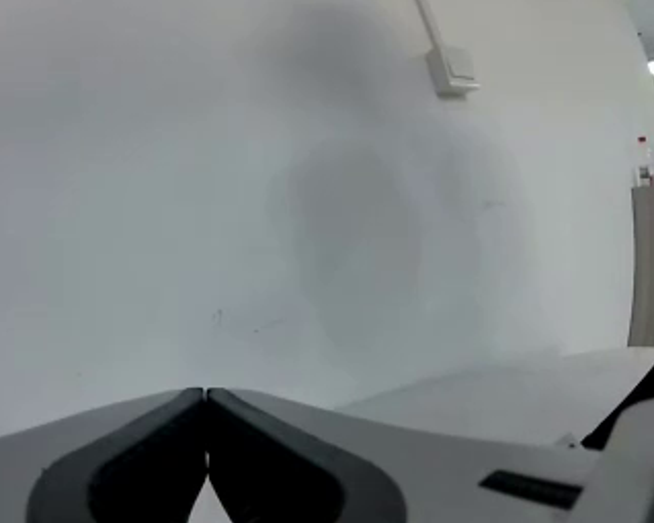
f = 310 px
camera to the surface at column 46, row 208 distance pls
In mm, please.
302 millimeters
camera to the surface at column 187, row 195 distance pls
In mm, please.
382 millimeters
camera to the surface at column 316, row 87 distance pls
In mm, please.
443 millimeters
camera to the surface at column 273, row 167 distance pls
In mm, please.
426 millimeters
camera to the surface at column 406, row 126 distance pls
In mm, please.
510 millimeters
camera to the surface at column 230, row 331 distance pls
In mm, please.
425 millimeters
